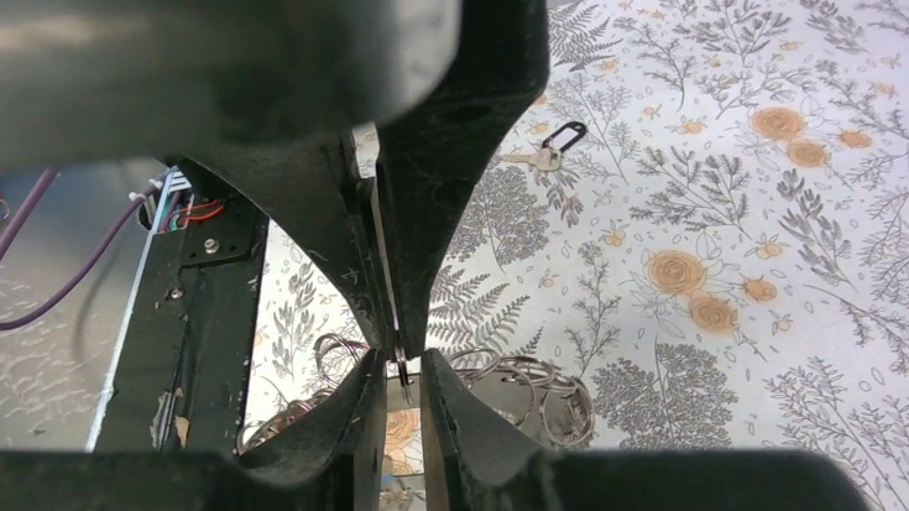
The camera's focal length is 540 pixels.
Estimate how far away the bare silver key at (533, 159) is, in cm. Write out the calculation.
Actual size ≈ 5.3 cm
Endpoints: (501, 159), (560, 159)
Size in pixels = 560 − 501 = 59 px
Depth = focal length × actual size ÷ size in pixels = 540 × 5.3 ÷ 59 = 48.5 cm
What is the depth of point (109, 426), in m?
0.42
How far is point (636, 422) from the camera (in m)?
0.35
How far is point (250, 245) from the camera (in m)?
0.50
